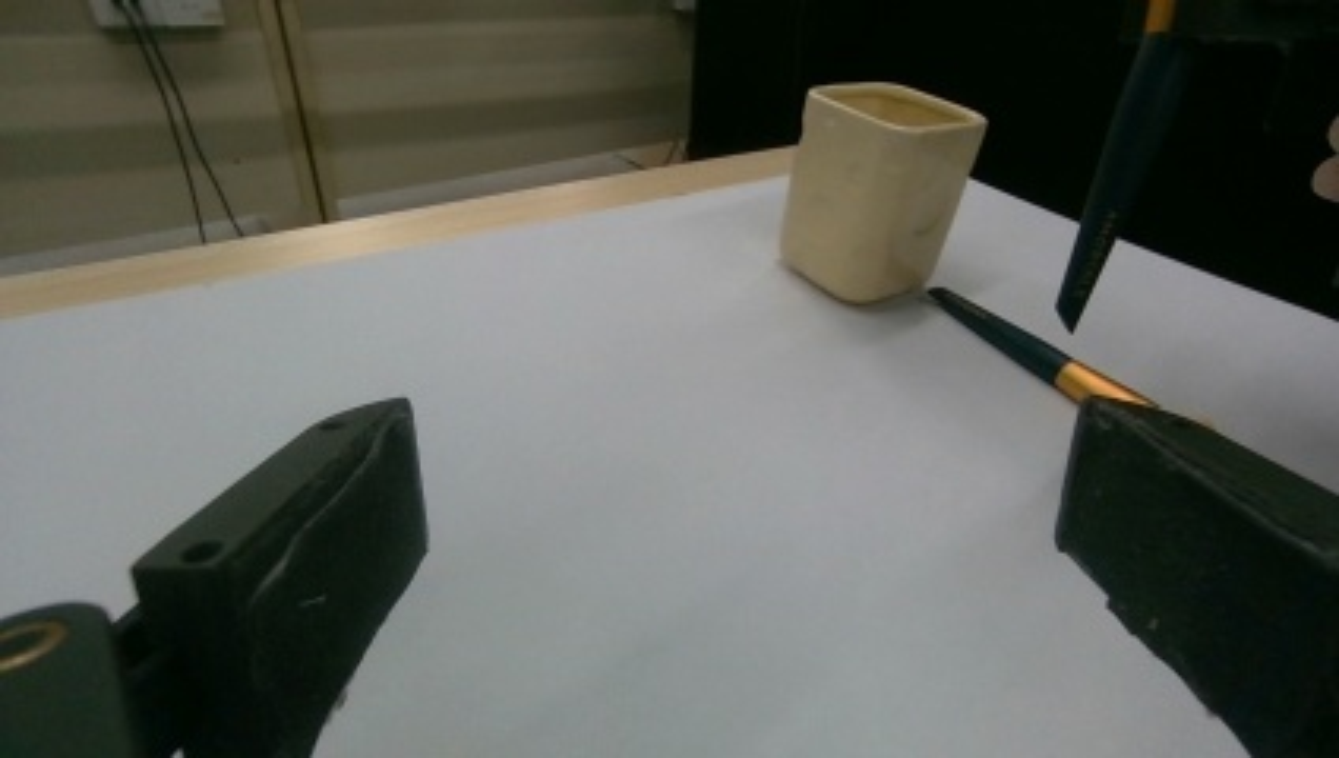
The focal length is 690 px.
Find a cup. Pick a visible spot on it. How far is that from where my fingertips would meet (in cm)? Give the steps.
Where the fingertips would meet: at (729, 424), depth ~ 11.4 cm
Cup: at (888, 143), depth ~ 35.4 cm
Ahead = object depth - fingertip depth = 35.4 - 11.4 = 24.0 cm
Right of the fingertips ~ 10.3 cm
Down from the fingertips ~ -13.0 cm
Distance = sqrt(ahead**2 + right**2 + down**2) = sqrt(24.0**2 + 10.3**2 + (-13.0)**2) = 29.2 cm
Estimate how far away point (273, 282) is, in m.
0.38
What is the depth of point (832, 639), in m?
0.23
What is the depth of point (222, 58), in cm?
120.2
